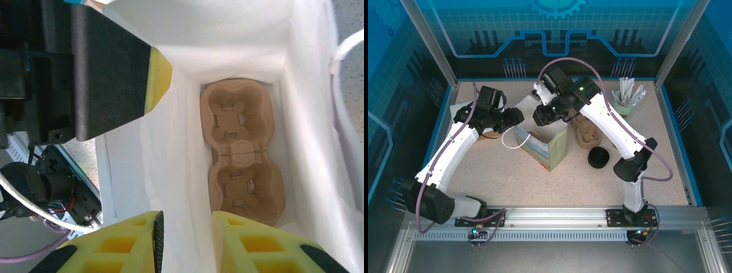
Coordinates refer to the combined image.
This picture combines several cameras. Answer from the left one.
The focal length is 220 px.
do i go right to grab the brown cardboard cup carrier at column 241, row 153? Reply YES or NO. YES
Estimate depth: the brown cardboard cup carrier at column 241, row 153. The camera is 309mm from the brown cardboard cup carrier at column 241, row 153.
